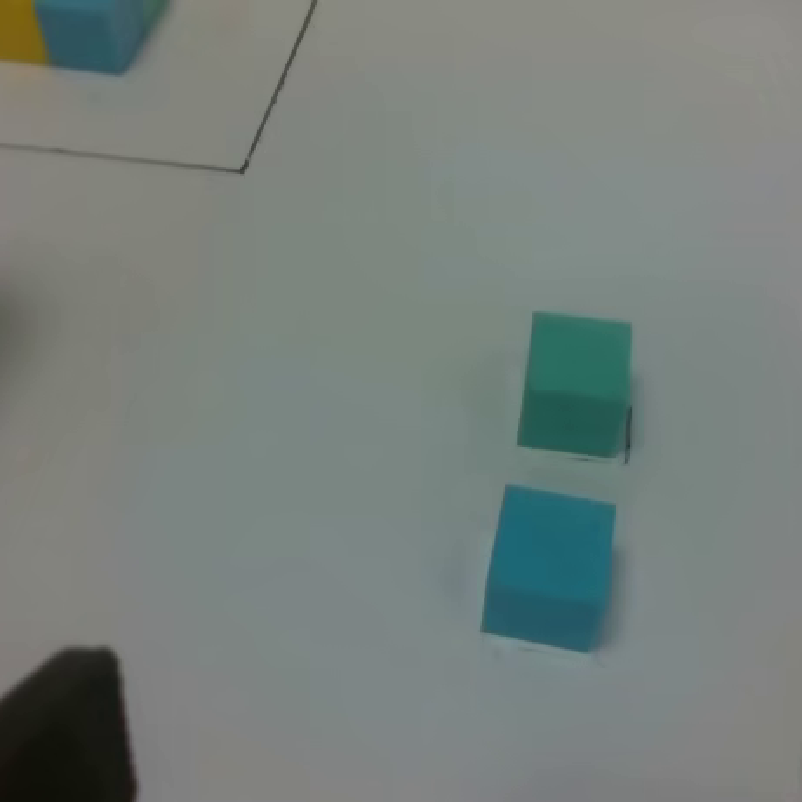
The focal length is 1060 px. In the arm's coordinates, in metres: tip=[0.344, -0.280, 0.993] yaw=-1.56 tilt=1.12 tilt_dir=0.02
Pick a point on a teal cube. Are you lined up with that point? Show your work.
Teal cube: at (578, 383)
Going straight down, the gripper lands: below the image
Error right in the image ≈ 0.064 m
Error up in the image ≈ 0.221 m
Image right, in the arm's axes = (cos(yaw), sin(yaw)) = (cos(-1.56), sin(-1.56)) = (0.011, -1.000)
Image up, in the arm's axes = (-sin(yaw), cos(yaw)) = (1.000, 0.011)
Move = error right × image right + error up × image up = 0.064 × (0.011, -1.000) + 0.221 × (1.000, 0.011) = (0.222, -0.062) m
Target = tip + move = (0.344, -0.280) + (0.222, -0.062) = (0.566, -0.342) m
Length of the move = √(0.222² + (-0.062)²) = 0.230 m
Lined up (within 0.02 m)? 0.230 ≥ 0.02, so no
